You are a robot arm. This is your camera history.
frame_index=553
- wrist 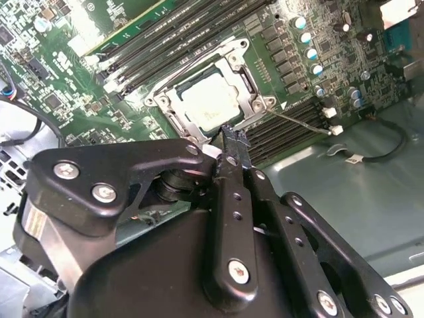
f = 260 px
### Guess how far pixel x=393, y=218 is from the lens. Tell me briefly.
Estimated at 16.8 centimeters.

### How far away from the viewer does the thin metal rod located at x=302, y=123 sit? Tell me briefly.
Depth: 24.8 centimeters.

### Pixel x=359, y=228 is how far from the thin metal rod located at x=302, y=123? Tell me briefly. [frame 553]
Roughly 10.8 centimeters in a straight line.

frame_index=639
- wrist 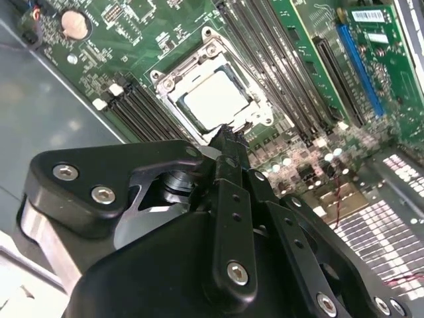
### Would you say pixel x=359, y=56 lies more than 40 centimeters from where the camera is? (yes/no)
No

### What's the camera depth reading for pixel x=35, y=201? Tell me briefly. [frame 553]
6.8 centimeters.

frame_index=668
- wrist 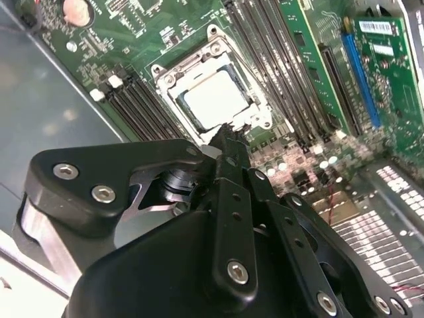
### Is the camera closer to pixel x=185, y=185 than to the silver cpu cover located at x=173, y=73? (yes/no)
Yes

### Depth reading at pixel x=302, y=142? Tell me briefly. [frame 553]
Depth: 25.9 centimeters.

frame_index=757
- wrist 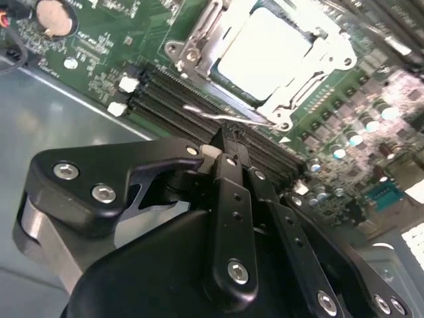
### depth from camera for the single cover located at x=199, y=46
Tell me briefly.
Looks like 15.7 centimeters.

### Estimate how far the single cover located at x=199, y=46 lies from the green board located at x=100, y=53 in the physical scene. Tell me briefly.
About 6.6 centimeters, straight-line.

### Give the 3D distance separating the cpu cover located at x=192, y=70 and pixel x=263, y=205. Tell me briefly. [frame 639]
Roughly 15.1 centimeters.

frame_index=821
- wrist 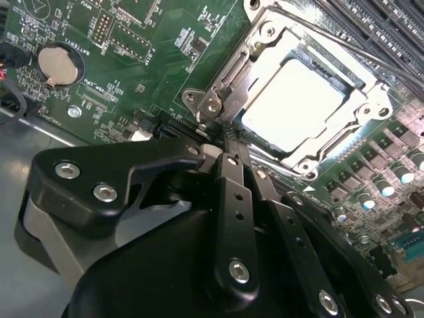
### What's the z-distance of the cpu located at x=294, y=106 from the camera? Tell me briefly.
The camera is 13.8 centimeters from the cpu located at x=294, y=106.

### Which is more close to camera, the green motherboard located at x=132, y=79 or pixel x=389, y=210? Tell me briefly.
The green motherboard located at x=132, y=79 is closer.

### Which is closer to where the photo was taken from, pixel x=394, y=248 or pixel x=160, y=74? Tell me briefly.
Pixel x=160, y=74 is nearer.

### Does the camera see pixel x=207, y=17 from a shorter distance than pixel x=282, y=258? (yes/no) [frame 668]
No

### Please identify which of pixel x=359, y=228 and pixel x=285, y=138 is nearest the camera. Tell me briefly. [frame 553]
That's pixel x=359, y=228.

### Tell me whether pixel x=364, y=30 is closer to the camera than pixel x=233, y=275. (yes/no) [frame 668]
No

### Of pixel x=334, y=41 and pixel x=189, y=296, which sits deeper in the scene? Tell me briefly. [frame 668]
That's pixel x=334, y=41.

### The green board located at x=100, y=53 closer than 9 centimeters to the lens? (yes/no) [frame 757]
No

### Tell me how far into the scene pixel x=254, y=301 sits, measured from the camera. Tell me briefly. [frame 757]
It's roughly 6.4 centimeters from the lens.

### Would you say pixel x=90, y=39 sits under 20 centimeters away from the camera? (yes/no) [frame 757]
Yes

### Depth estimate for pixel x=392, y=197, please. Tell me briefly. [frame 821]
Somewhere near 18.1 centimeters.

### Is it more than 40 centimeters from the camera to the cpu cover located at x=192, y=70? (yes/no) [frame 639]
No

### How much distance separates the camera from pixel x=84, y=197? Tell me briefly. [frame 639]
Close to 6.7 centimeters.

